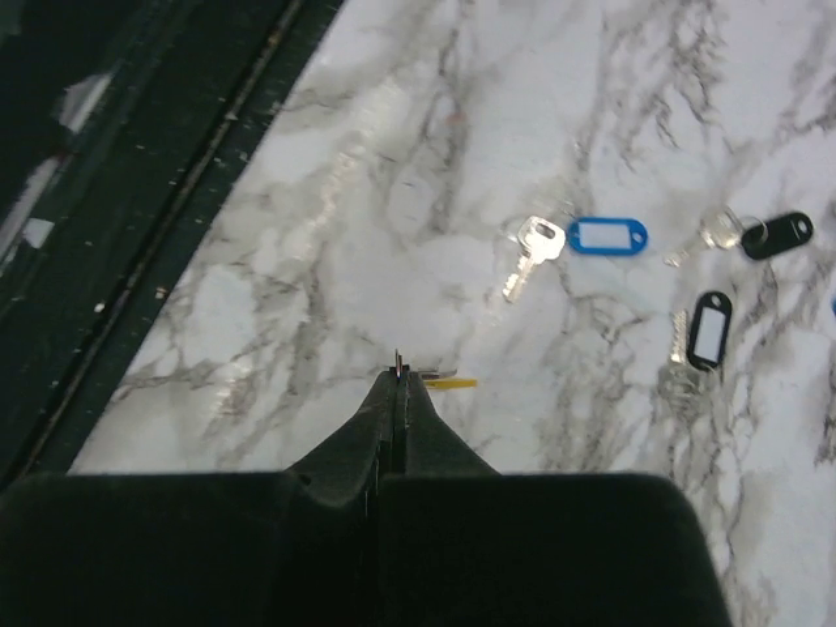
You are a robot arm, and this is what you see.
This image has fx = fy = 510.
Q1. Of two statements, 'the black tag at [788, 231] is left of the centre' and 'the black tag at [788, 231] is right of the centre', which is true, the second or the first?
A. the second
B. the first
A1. A

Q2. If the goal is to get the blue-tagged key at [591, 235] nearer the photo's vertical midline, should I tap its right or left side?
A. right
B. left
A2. A

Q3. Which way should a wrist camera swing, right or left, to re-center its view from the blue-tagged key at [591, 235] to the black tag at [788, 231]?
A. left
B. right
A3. B

